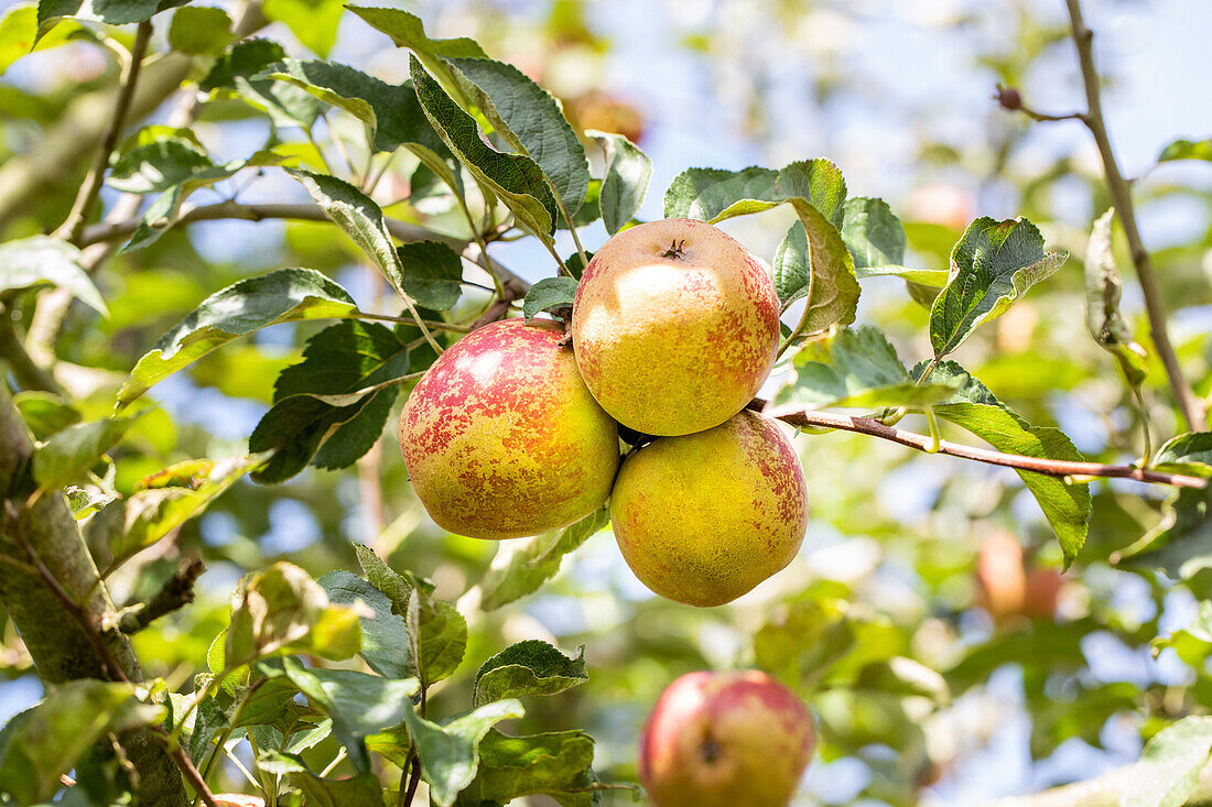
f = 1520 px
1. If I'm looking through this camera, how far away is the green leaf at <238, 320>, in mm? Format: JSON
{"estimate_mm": 498}
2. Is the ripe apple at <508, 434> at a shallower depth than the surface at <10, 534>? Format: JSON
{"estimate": false}
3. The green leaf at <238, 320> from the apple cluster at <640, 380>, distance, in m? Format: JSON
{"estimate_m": 0.139}
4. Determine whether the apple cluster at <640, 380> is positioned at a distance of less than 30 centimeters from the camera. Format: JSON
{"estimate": false}
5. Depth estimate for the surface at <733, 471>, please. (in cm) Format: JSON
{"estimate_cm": 47.6}
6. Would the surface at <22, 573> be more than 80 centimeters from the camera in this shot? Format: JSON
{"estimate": false}
